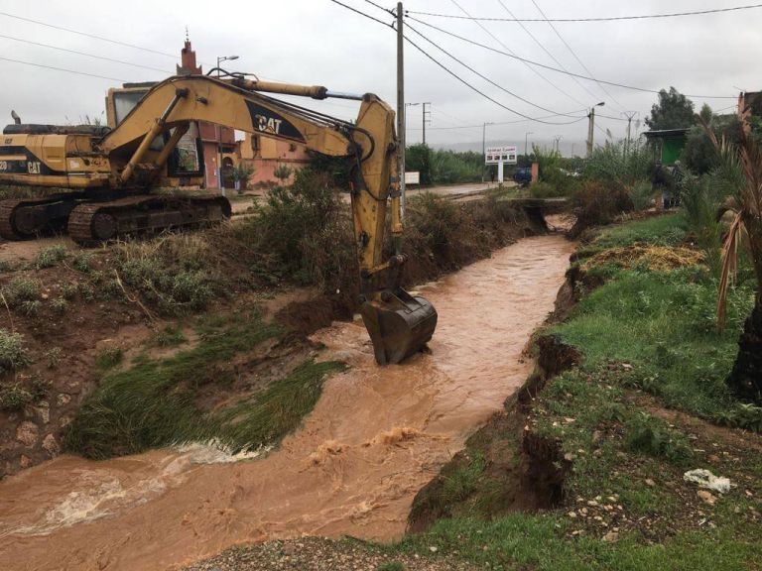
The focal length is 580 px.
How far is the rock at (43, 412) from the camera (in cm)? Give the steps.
Endpoints: (41, 402), (45, 424)
Actual size ~ 26.9 cm
Size in the image = sqrt((45 - 41)**2 + (424 - 402)**2) = 22 px
Depth = focal length * actual size / size in the image = 580 * 26.9 / 22 = 709.2 cm
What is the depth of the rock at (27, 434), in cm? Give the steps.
Endpoints: (27, 421), (27, 445)
Actual size ~ 28.1 cm
Size in the image = 445 - 421 = 24 px
Depth = focal length * actual size / size in the image = 580 * 28.1 / 24 = 679.1 cm
